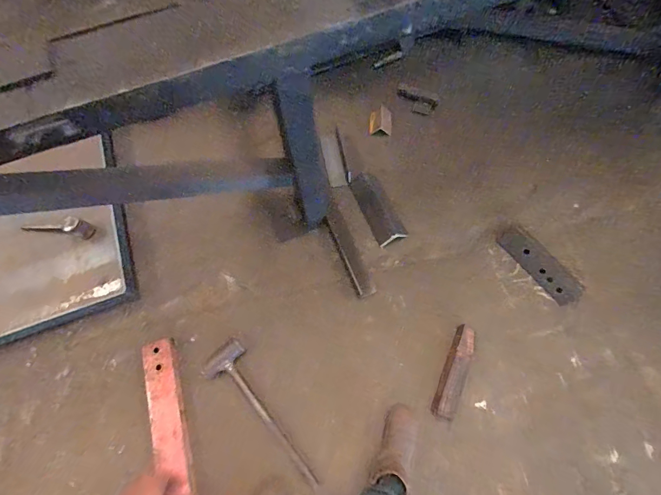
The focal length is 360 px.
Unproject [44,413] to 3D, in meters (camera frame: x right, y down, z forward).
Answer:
(-0.984, 0.573, 1.228)

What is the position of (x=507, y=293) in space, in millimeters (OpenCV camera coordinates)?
(659, 172, 1330)

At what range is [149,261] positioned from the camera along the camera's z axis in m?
1.40

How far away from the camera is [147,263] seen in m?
1.40

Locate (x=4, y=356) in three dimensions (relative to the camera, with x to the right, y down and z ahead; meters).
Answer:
(-1.136, 0.381, 1.241)

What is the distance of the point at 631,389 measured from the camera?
1.04m

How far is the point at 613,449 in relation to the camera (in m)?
1.01

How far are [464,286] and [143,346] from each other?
1227 mm

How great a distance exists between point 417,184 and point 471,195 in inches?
8.46

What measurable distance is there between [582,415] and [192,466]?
1243 millimetres

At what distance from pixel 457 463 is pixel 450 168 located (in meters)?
1.06

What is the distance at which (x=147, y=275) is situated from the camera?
4.573 ft

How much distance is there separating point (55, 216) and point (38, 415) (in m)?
0.69

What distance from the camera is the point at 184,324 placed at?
4.477 ft

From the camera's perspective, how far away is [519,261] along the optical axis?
1.35 meters

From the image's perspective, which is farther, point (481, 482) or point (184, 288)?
point (184, 288)

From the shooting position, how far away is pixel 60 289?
4.374ft

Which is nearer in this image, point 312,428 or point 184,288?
point 312,428

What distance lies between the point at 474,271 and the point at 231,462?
1090mm

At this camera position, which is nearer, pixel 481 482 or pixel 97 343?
pixel 481 482

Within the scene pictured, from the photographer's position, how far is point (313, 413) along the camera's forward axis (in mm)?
1235
